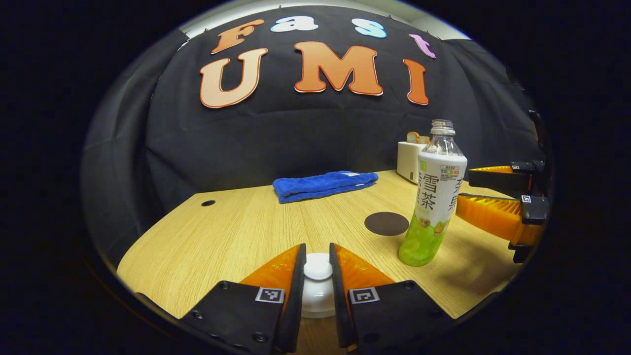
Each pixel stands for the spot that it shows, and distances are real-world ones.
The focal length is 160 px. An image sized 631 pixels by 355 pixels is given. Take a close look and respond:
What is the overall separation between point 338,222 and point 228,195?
40.2cm

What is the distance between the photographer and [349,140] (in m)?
0.541

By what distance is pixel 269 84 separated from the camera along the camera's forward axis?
1.468 ft

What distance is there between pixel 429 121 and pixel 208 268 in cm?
83.1

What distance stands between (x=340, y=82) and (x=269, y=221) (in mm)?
559

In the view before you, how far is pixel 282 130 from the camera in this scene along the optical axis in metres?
0.506

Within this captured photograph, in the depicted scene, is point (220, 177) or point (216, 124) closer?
point (216, 124)

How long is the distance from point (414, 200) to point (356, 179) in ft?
0.646

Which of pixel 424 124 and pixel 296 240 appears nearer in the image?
pixel 296 240

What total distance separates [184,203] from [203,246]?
0.338 meters

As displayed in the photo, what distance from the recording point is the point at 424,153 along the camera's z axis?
13.5cm

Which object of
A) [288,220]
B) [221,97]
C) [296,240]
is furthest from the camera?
[221,97]

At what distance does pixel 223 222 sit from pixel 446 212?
0.415m

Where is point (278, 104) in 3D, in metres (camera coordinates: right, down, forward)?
(-0.124, -0.301, 0.476)

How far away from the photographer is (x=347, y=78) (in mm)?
455

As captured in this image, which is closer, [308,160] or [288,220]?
[288,220]

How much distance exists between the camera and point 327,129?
0.520 m

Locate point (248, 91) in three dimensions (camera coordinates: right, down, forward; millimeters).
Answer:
(-240, -366, 448)

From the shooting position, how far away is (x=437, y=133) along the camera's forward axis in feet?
0.405

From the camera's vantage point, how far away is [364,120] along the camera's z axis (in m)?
0.520

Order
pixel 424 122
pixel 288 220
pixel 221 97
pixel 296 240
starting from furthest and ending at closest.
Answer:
1. pixel 424 122
2. pixel 221 97
3. pixel 288 220
4. pixel 296 240

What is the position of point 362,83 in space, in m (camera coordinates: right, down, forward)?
(0.178, -0.418, 0.466)

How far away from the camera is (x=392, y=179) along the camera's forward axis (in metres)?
0.537
